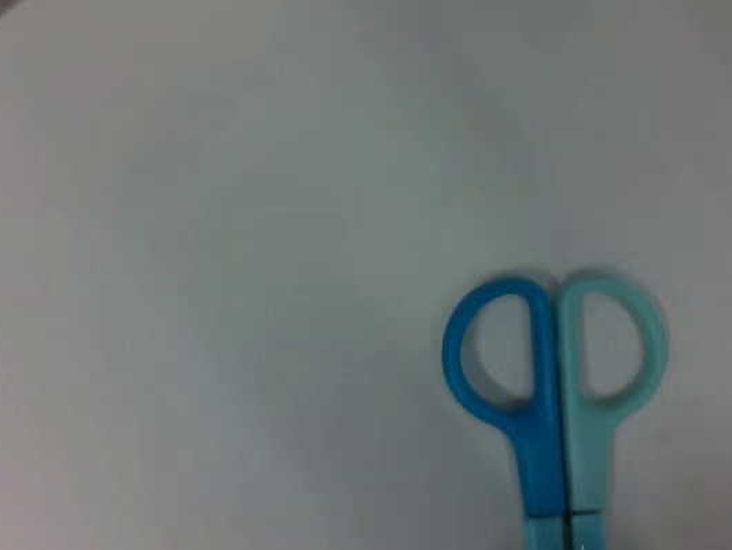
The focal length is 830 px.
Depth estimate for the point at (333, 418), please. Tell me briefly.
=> From the viewpoint of this photo, the point at (333, 418) is 195 millimeters away.
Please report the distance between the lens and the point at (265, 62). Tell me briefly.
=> In camera coordinates, the point at (265, 62) has a depth of 199 millimeters.
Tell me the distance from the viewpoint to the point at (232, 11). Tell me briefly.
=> The distance from the camera to the point at (232, 11) is 199 millimeters.
